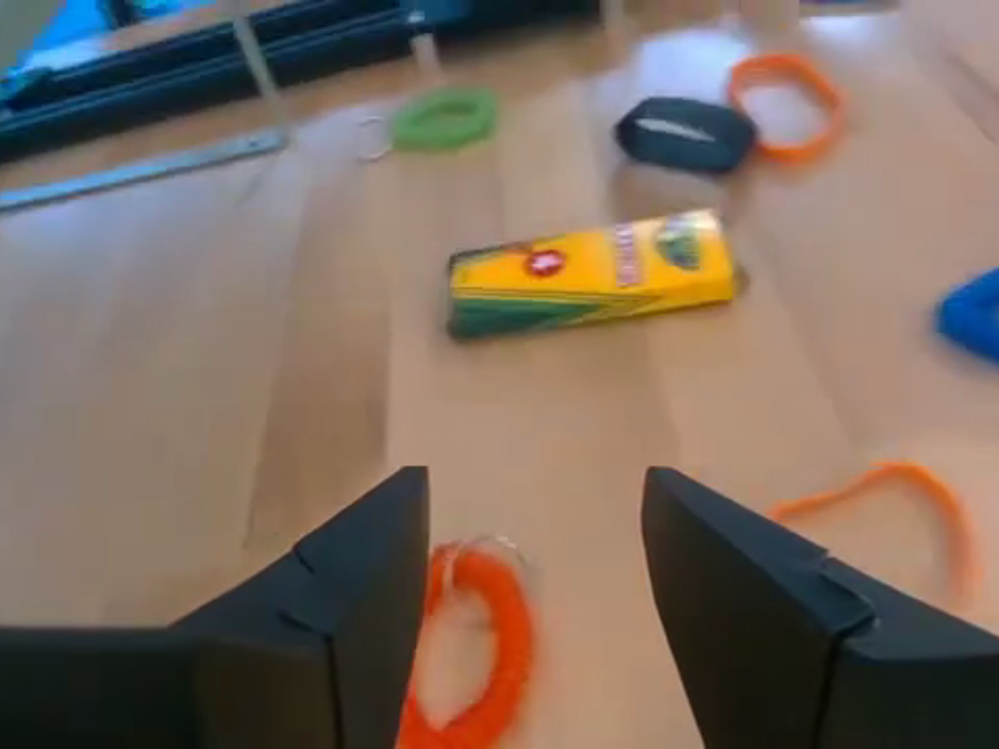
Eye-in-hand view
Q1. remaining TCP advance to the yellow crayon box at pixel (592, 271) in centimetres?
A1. 14

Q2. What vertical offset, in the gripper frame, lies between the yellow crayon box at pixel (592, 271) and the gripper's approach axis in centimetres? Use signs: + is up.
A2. 1

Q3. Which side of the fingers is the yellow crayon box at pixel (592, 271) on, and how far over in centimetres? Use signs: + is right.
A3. 3

